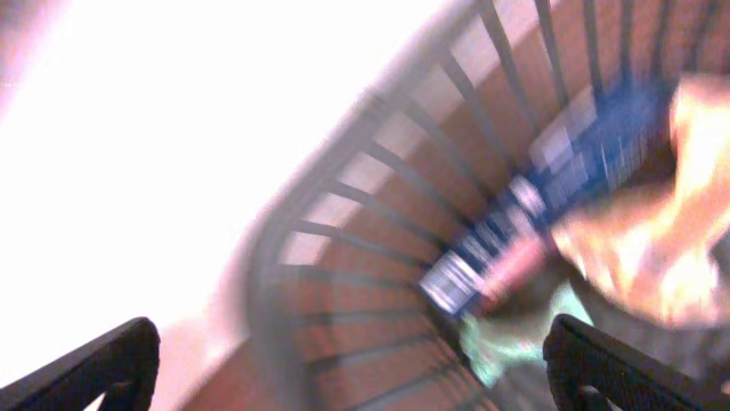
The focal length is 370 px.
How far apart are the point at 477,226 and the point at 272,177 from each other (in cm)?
23.3

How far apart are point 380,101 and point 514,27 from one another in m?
0.112

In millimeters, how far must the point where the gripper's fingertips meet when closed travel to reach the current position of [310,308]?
173

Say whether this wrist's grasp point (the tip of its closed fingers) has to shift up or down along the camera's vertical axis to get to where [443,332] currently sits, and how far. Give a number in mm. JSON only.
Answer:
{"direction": "down", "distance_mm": 90}

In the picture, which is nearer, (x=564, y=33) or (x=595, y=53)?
(x=564, y=33)

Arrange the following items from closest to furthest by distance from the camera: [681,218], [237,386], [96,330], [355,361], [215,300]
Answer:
[355,361] → [681,218] → [96,330] → [215,300] → [237,386]

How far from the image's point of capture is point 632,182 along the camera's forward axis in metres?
0.325

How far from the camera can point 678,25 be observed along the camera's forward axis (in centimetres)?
30.6

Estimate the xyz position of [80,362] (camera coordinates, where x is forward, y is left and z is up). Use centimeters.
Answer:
(6.9, 5.4, -2.9)

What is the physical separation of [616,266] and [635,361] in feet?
1.009

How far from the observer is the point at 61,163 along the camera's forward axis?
31.1 centimetres

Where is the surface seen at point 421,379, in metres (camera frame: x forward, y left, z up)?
(0.314, -0.046, -0.147)

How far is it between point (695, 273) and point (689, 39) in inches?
7.83

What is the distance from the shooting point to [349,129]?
0.725 ft

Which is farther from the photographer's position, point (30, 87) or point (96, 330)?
point (96, 330)

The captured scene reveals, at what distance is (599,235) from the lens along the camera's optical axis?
327mm

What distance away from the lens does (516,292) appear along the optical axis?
382 mm

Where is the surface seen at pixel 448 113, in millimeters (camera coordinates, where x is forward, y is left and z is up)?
(264, -58, 66)

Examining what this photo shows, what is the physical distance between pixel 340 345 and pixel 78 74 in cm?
29.3

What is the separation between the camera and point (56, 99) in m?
0.292

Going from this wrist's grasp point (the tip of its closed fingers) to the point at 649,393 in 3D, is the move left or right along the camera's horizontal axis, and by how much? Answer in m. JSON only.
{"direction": "right", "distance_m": 0.048}

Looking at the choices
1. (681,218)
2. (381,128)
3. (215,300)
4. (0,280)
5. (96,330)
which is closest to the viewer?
(381,128)

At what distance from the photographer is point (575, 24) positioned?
0.918ft

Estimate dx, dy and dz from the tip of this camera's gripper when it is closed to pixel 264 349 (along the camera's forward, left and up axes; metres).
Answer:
(0.128, 0.061, -0.053)

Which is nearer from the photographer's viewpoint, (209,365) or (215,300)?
(215,300)

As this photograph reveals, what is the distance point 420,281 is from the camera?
366mm

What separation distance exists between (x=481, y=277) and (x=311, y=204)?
18.4cm
